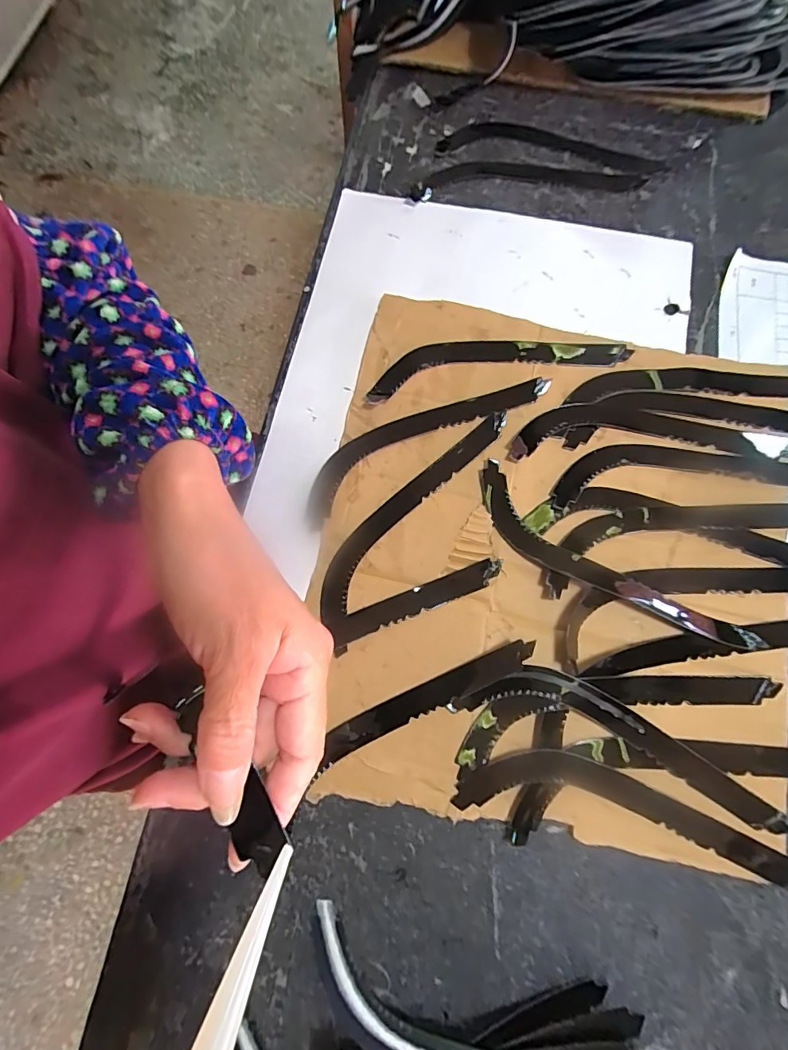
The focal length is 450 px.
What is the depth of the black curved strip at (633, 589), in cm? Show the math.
Edges: (482, 470), (756, 651)
Physical size ≈ 23.3 cm
Size in the image = √((756 - 482)² + (651 - 470)²) = 328 px
Depth = focal length · physical size / size in the image = 450 · 23.3 / 328 = 32.0 cm
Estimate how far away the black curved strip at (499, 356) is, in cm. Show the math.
Edges: (368, 391), (633, 349)
Physical size ≈ 21.8 cm
Size in the image = √((633 - 368)² + (391 - 349)²) = 268 px
Depth = focal length · physical size / size in the image = 450 · 21.8 / 268 = 36.6 cm
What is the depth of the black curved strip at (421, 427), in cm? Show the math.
Edges: (309, 522), (548, 380)
Physical size ≈ 21.6 cm
Size in the image = √((548 - 309)² + (522 - 380)²) = 278 px
Depth = focal length · physical size / size in the image = 450 · 21.6 / 278 = 35.0 cm
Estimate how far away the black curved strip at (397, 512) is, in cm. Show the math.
Edges: (504, 412), (336, 654)
Physical size ≈ 21.7 cm
Size in the image = √((504 - 336)² + (654 - 412)²) = 295 px
Depth = focal length · physical size / size in the image = 450 · 21.7 / 295 = 33.1 cm
